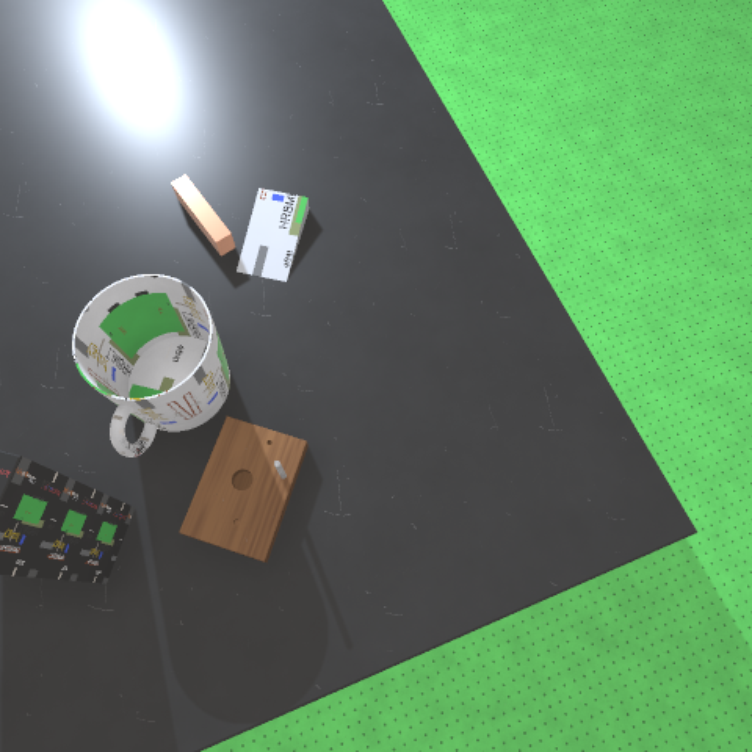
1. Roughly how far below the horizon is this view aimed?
around 69°
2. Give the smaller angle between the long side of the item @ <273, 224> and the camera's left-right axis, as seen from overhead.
around 78°
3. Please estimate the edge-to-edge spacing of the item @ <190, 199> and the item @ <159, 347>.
around 0.08 meters
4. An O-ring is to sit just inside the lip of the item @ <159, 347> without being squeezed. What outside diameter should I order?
around 0.10 meters
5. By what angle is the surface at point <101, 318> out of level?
around 88°
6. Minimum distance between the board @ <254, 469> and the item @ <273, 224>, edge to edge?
around 0.14 meters
